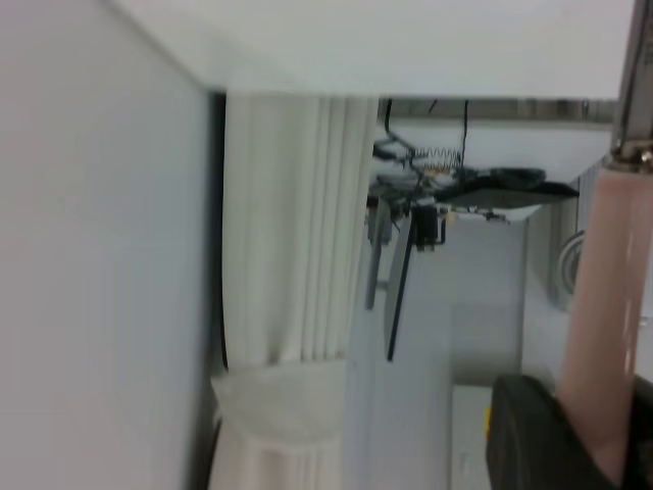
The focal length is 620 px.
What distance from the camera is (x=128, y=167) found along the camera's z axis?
561mm

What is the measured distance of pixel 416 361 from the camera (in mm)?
2446

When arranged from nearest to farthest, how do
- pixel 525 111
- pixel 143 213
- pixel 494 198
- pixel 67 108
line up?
pixel 67 108
pixel 143 213
pixel 525 111
pixel 494 198

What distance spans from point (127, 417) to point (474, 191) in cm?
110.6

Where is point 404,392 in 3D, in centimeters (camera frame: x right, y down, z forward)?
(32.8, 56.0, 244.2)

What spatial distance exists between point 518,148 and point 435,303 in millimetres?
1354

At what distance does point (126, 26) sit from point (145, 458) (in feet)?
1.35

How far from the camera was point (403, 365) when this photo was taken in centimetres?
245.3

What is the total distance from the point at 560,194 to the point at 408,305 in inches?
42.95

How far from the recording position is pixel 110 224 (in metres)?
0.54

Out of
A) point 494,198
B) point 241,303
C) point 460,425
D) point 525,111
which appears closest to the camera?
point 241,303

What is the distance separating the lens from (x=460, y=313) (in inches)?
95.76

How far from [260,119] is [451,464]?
199.3cm

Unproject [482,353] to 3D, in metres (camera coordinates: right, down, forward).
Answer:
(0.621, 0.400, 2.402)

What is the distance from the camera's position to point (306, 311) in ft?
2.44

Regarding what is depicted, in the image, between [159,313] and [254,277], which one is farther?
[254,277]

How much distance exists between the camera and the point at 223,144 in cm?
77.2

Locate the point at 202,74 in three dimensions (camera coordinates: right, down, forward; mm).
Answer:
(-128, -191, 676)

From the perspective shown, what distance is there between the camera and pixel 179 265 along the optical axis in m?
0.68

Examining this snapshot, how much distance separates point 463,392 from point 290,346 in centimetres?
180.7

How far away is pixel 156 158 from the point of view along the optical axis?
0.61 metres

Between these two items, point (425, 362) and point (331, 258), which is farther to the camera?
point (425, 362)

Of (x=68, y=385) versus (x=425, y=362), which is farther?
(x=425, y=362)
